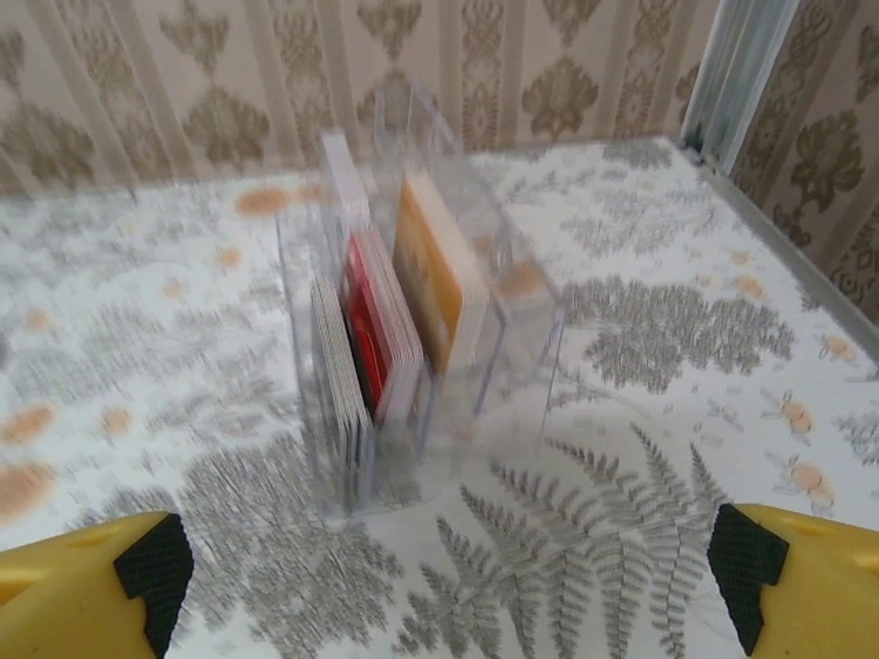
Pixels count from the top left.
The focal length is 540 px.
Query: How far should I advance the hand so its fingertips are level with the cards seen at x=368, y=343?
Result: 4.9 inches
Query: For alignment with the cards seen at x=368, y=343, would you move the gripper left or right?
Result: left
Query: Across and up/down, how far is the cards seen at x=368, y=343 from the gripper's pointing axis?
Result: 1.2 inches to the left, 1.0 inches down
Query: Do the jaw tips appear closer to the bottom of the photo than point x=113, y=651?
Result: no
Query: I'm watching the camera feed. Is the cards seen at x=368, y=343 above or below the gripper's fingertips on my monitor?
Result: above
